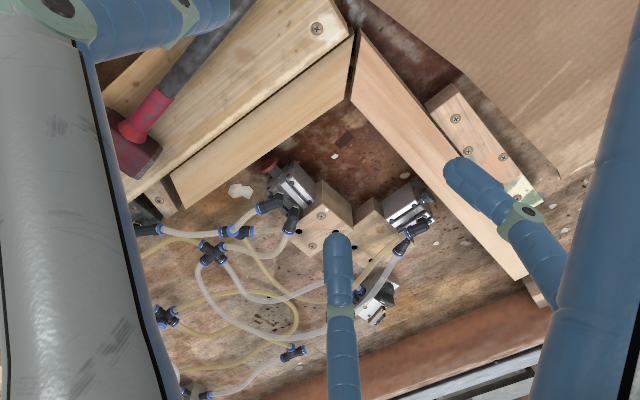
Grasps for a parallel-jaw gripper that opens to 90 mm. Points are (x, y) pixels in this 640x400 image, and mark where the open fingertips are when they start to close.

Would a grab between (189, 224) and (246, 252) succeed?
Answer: Yes

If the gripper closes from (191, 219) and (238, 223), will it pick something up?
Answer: No

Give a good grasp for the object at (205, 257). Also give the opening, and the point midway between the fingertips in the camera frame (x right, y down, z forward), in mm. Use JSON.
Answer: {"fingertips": [[194, 240], [239, 243]], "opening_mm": 62, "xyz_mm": [-142, 58, 544]}

